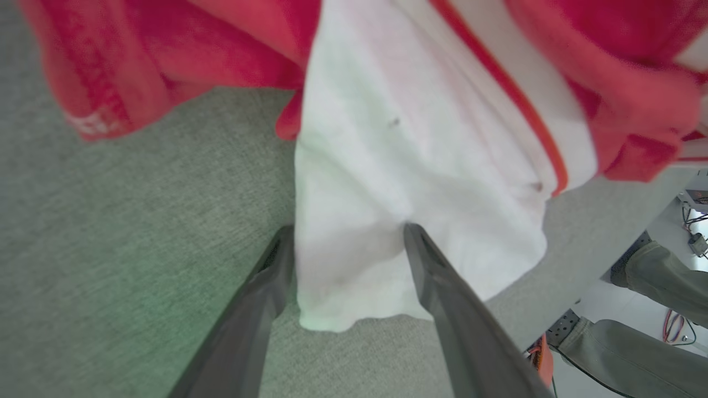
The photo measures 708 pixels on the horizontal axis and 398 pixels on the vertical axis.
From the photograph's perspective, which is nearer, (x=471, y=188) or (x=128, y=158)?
(x=128, y=158)

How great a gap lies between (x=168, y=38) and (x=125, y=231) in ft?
0.190

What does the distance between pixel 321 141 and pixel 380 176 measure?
0.023 metres

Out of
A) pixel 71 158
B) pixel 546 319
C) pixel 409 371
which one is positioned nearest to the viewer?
pixel 71 158

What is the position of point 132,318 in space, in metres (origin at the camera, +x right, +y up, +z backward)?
(-0.072, -0.041, -0.086)

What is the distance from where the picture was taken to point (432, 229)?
0.109 meters

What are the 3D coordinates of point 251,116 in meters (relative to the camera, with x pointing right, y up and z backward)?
(-0.032, 0.024, -0.087)

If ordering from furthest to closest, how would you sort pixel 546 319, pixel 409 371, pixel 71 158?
pixel 546 319 → pixel 409 371 → pixel 71 158

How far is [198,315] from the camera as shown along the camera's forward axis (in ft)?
0.303

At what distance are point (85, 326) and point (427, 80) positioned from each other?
0.134 meters

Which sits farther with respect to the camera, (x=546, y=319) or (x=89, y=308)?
(x=546, y=319)

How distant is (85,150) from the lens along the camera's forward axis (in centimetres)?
7.4

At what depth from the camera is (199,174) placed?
84 mm

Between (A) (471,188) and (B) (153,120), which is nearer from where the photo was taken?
(B) (153,120)

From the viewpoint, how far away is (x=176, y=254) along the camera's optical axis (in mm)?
87

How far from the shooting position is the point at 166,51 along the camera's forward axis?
0.072 metres

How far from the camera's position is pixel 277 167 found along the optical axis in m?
0.092

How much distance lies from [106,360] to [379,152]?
0.375ft

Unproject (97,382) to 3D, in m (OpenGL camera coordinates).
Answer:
(-0.086, -0.064, -0.086)

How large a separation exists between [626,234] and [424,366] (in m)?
0.168

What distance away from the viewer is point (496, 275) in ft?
0.405

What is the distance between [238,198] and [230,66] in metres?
0.040

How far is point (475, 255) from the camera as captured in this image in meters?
0.118
